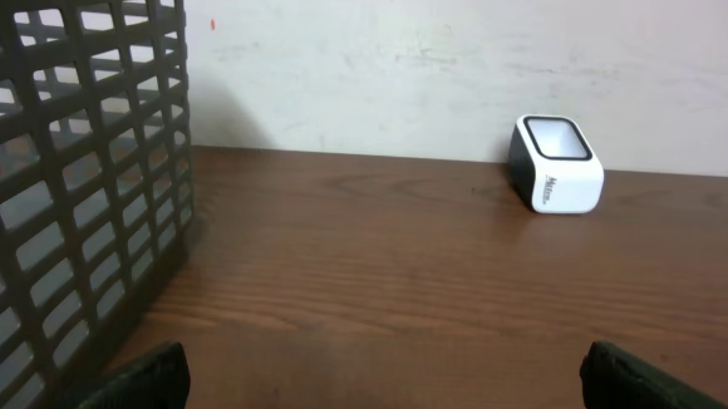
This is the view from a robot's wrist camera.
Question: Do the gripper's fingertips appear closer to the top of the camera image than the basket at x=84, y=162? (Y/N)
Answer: N.

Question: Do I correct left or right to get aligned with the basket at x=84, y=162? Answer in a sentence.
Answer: To reach the basket at x=84, y=162, the hand has to go left.

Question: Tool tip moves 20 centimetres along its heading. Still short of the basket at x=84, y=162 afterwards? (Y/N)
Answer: N

